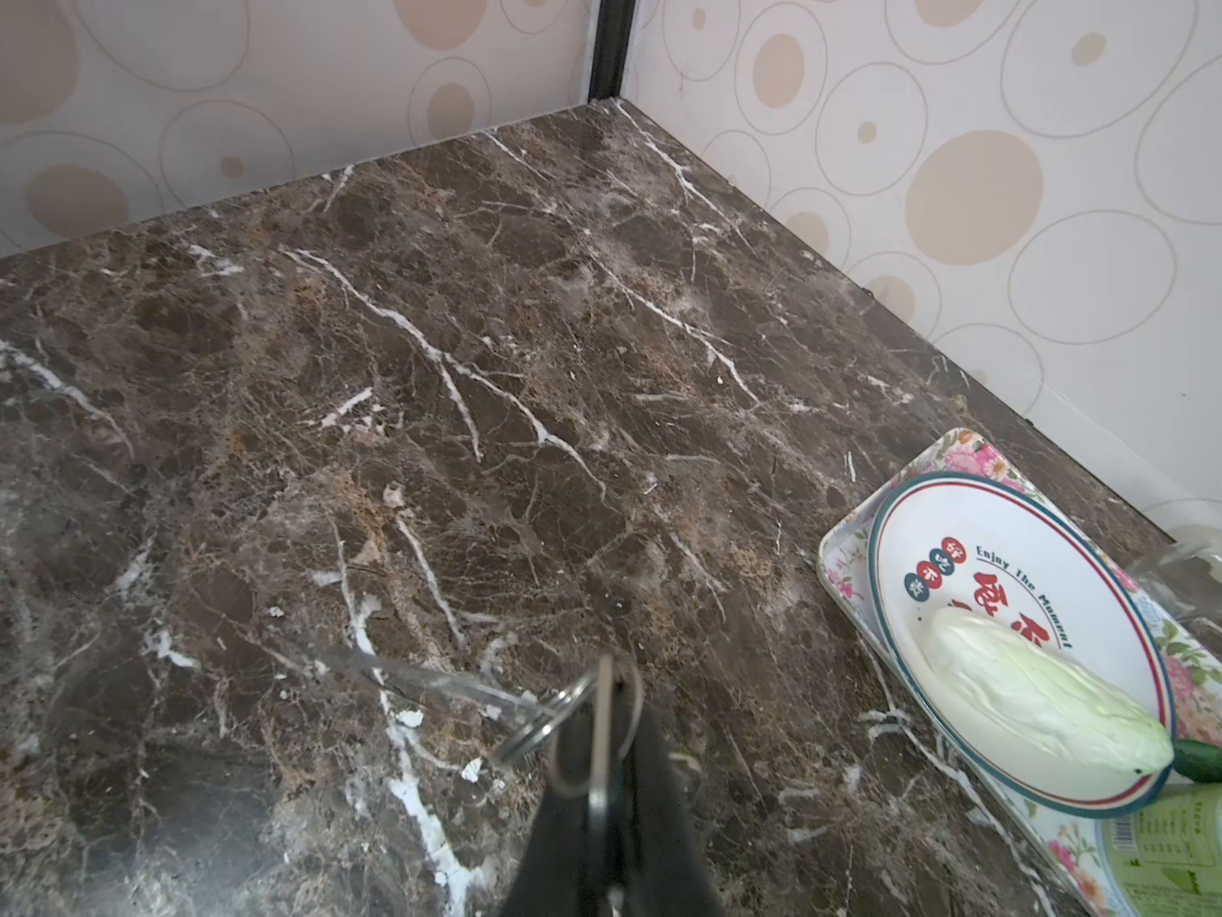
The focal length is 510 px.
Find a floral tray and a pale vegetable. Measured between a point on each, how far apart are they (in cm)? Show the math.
Floral tray: pixel (1048, 826), depth: about 28.6 cm
Pale vegetable: pixel (1048, 701), depth: about 27.2 cm
Gap across the image: about 7.3 cm
Depth gap = 28.6 - 27.2 = 1.4 cm
Straight-line distance = sqrt(gap across the image^2 + depth gap^2) = sqrt(7.3^2 + 1.4^2) = 7.4 cm
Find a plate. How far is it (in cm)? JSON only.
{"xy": [971, 545], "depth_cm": 36.6}
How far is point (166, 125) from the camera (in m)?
0.401
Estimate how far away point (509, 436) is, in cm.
35.0
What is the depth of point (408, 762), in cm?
24.7
